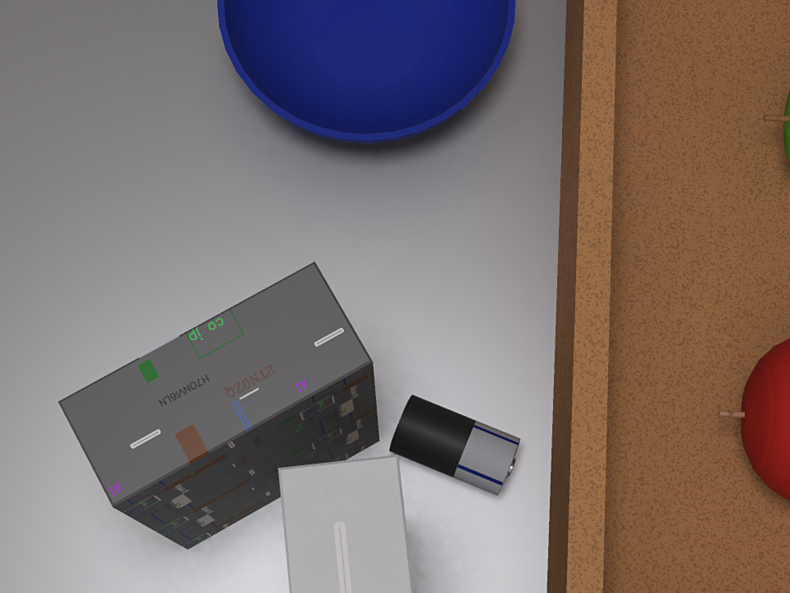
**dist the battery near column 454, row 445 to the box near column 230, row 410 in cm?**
16.2

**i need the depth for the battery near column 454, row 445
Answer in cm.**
59.7

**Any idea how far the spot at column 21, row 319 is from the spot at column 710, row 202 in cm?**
31.2

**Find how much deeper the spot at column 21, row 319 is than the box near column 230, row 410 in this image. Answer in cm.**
18.0

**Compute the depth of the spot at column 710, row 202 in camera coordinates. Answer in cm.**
64.6

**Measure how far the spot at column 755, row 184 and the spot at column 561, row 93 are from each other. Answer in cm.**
9.7

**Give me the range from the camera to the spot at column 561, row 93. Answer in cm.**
66.4

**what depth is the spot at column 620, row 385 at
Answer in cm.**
62.5

